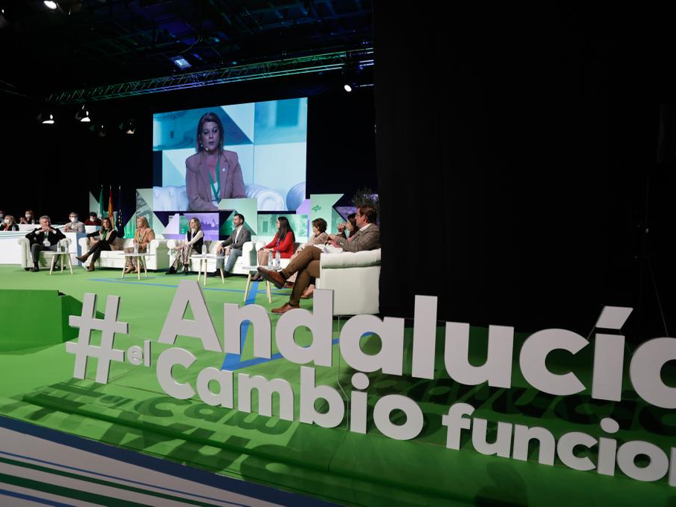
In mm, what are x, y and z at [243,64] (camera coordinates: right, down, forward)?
(-1981, -3969, 8388)

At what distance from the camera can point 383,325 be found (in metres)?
1.57

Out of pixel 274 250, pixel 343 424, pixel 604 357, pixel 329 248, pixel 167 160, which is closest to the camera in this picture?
pixel 604 357

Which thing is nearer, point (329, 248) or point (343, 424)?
point (343, 424)

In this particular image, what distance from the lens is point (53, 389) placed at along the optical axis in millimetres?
2281

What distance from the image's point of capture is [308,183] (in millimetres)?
8742

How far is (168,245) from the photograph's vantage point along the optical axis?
8.46 meters

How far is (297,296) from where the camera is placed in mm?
4206

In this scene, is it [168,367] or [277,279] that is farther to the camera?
[277,279]

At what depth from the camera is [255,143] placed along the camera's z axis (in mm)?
9081

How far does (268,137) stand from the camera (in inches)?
355

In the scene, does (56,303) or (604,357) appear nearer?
(604,357)

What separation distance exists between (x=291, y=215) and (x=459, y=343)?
25.1 ft

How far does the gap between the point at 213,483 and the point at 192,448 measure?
275mm

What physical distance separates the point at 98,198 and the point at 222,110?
496 cm

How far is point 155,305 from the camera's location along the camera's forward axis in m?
4.83

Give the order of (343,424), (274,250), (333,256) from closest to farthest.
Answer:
(343,424), (333,256), (274,250)

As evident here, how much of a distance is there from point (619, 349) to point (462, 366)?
51cm

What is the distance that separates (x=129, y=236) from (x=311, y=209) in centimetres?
553

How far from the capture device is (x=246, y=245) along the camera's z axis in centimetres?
704

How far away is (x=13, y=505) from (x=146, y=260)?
7084mm

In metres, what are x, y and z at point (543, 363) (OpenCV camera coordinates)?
(0.72, 0.39, 1.39)

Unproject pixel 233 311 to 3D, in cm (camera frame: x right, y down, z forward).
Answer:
(-46, 26, 177)
